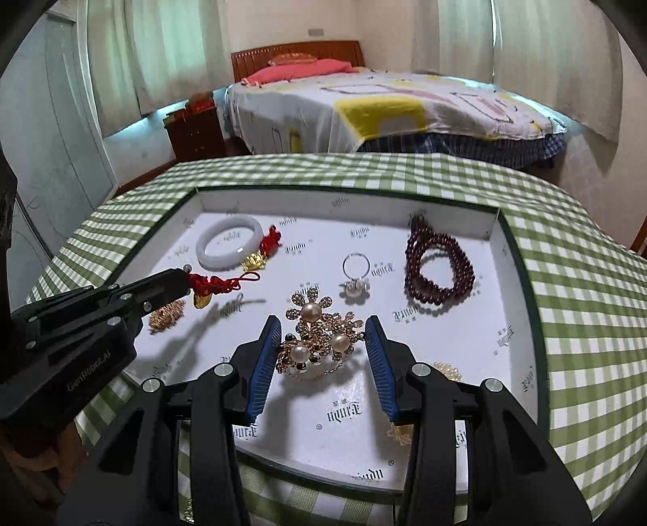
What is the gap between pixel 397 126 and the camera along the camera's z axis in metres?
0.46

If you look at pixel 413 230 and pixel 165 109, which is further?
pixel 165 109

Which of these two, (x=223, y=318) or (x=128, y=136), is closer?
(x=223, y=318)

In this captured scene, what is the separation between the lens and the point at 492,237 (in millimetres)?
191

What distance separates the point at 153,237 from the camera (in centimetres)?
21.8

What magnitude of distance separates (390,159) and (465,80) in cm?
161.8

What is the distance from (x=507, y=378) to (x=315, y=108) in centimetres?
55.6

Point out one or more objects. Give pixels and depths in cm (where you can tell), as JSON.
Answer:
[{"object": "red knotted charm", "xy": [218, 283], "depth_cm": 15.1}, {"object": "dark red bead bracelet", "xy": [440, 267]}, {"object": "red-and-gold charm", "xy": [262, 251], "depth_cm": 20.9}, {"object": "checked bench", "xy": [586, 324]}, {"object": "shallow white box", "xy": [521, 308], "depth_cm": 12.5}, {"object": "pale bangle", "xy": [231, 242]}]

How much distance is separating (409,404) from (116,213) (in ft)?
1.76

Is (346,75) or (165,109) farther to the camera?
(165,109)

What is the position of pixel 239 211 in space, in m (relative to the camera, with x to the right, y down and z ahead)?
(-0.095, -0.055, 0.268)

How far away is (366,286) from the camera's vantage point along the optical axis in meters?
0.18

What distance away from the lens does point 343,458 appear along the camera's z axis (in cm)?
9.9

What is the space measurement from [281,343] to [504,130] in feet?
3.09

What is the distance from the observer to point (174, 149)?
65.72 inches

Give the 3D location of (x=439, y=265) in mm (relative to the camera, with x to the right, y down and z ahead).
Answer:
(94, 4, 186)

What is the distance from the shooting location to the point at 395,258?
0.646 ft

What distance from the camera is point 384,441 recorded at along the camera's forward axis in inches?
4.09
